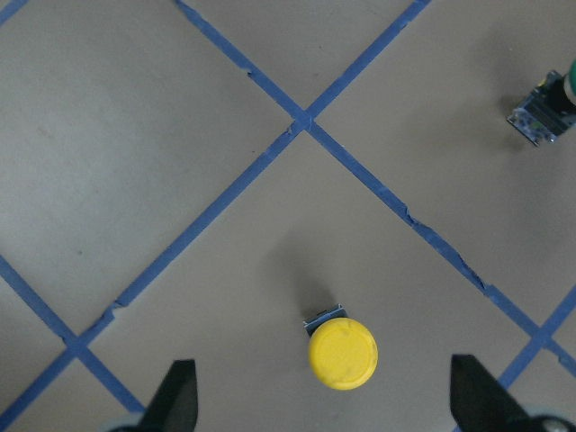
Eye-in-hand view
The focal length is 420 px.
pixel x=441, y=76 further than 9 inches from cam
Yes.
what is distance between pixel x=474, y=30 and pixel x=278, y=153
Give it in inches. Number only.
7.4
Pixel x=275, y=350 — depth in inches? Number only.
12.1
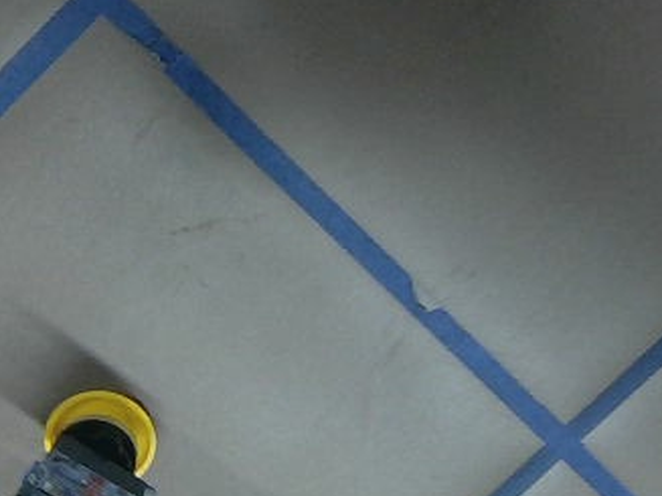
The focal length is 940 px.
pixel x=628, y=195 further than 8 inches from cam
Yes.
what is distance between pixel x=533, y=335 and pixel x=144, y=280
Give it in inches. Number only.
5.4
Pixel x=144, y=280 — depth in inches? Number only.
12.8
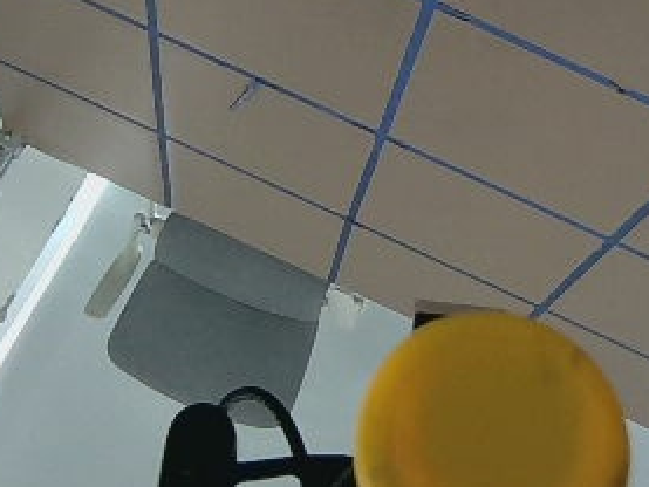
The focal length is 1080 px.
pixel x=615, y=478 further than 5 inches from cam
Yes.
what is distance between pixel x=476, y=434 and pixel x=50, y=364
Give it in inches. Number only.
90.2
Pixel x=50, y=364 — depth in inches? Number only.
92.7
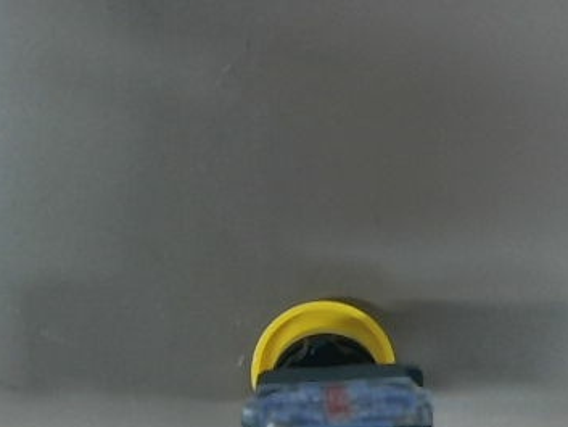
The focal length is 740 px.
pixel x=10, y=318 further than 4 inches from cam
Yes.
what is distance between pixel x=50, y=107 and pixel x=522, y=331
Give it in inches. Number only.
5.7
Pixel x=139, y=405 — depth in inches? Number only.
8.3
